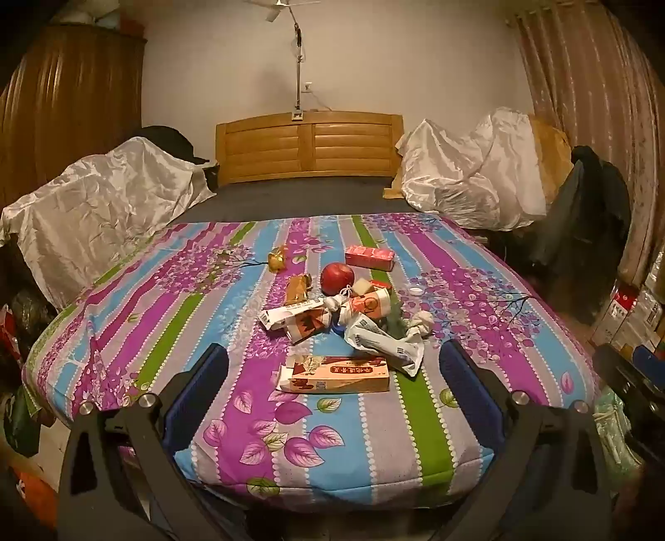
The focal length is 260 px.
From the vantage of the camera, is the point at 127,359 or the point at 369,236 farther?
the point at 369,236

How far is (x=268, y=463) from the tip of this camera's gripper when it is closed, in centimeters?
24.0

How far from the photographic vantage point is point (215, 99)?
1575 mm

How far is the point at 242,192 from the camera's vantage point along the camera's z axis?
1.601m

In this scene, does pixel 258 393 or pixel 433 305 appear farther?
pixel 433 305

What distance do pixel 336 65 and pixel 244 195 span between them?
4.185 ft

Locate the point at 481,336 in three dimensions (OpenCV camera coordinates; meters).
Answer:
(0.285, 0.119, 0.429)

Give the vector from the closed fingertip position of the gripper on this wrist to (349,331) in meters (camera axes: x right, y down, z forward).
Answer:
(0.024, 0.056, 0.269)

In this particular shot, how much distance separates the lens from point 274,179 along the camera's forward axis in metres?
1.876

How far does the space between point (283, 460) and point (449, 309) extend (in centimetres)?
43.4

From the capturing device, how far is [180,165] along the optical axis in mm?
1369

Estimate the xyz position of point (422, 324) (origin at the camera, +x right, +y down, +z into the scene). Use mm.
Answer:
(159, 90, 439)

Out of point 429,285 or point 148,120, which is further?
point 148,120

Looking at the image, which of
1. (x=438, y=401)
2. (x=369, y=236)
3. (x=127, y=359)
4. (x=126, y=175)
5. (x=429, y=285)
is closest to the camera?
(x=438, y=401)

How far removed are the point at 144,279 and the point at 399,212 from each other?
109.9 centimetres

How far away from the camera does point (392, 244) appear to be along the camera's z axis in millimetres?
827

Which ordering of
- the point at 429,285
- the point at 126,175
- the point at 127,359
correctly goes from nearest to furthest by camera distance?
1. the point at 127,359
2. the point at 429,285
3. the point at 126,175

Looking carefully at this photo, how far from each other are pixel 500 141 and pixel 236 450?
2104mm

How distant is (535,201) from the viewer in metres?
1.135

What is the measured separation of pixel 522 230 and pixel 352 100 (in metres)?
1.553

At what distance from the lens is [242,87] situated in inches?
61.06

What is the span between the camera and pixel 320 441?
0.274m

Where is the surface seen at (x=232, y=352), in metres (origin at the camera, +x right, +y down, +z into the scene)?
(-0.182, 0.137, 0.413)

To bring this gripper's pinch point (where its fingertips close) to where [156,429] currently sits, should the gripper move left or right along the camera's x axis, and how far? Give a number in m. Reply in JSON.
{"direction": "left", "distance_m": 0.053}

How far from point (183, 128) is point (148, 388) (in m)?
2.211

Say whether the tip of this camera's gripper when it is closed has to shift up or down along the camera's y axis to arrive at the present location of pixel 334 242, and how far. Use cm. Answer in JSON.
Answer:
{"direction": "up", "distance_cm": 14.2}

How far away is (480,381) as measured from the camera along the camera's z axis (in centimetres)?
7.4
